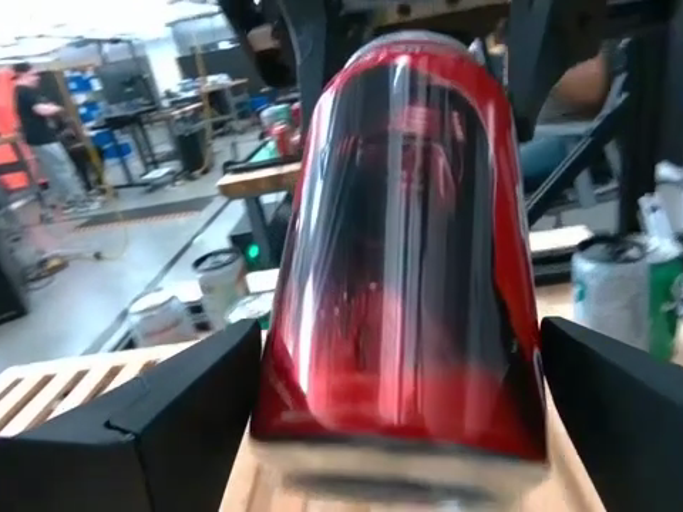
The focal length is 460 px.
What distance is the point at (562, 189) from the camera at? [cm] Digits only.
60.4
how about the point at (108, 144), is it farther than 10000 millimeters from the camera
no
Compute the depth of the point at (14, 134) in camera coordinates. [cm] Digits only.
432.1
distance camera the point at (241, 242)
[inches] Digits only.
88.0
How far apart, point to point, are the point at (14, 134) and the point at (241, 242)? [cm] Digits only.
341.9
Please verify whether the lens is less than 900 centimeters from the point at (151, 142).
yes
